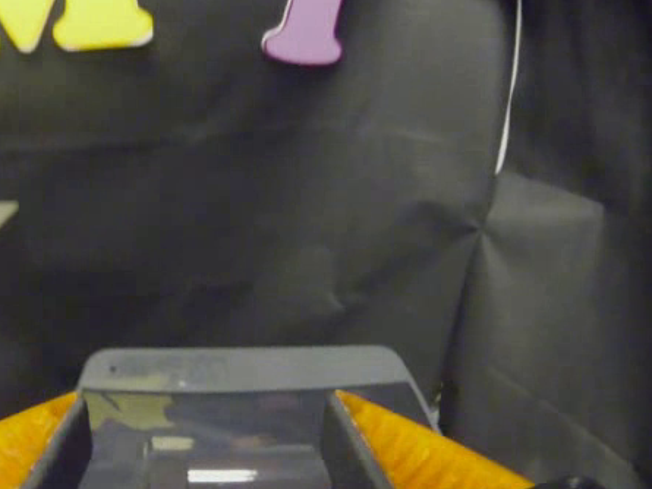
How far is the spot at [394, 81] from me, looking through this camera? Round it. ~30 inches
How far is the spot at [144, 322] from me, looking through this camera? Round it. ~34 inches
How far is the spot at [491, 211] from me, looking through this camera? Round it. ~32 inches
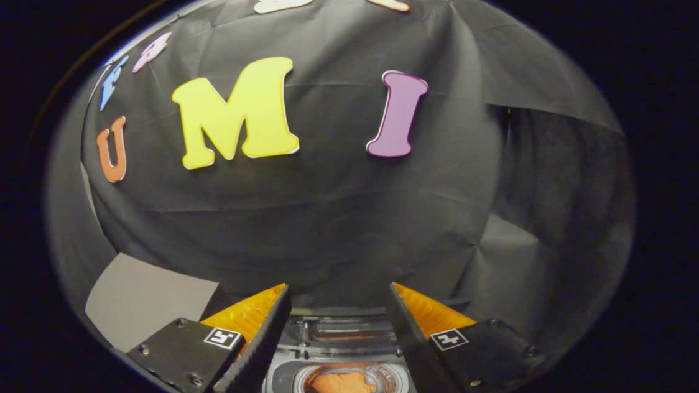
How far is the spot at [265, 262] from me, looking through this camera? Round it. ~26 inches
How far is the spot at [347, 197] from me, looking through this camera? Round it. ~24 inches
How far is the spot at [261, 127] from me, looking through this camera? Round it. ~18 inches
